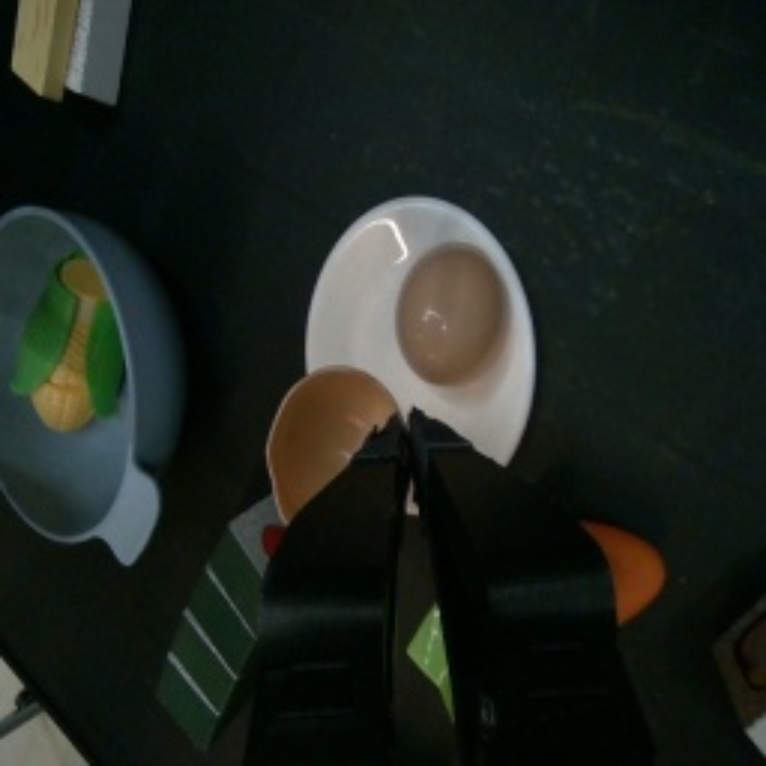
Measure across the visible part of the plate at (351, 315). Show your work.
True span ≈ 9.3 cm
Edge pixels: (326, 260), (533, 362)
Span in pixels = √((533 - 326)² + (362 - 260)²) = 231 px
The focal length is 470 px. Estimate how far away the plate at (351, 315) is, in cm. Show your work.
Depth = focal length × true span / span in pixels = 470 × 9.3 / 231 = 18.9 cm
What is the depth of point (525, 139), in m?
0.18
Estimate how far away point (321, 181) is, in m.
0.22
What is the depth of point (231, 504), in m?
0.26
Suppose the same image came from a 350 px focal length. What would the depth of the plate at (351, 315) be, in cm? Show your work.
Depth = focal length × true span / span in pixels = 350 × 9.3 / 231 = 14.1 cm
